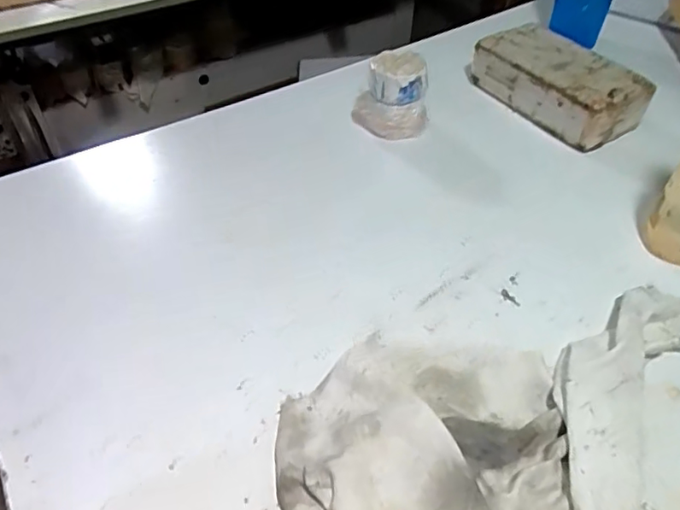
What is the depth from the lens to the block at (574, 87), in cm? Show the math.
Edge pixels: (474, 45), (636, 126)
Real span across the line of sight ≈ 23.2 cm
Apparent span = √((636 - 474)² + (126 - 45)²) = 181 px
Focal length ≈ 560 px
Distance from the camera = focal length × real span / apparent span = 560 × 23.2 / 181 = 71.8 cm
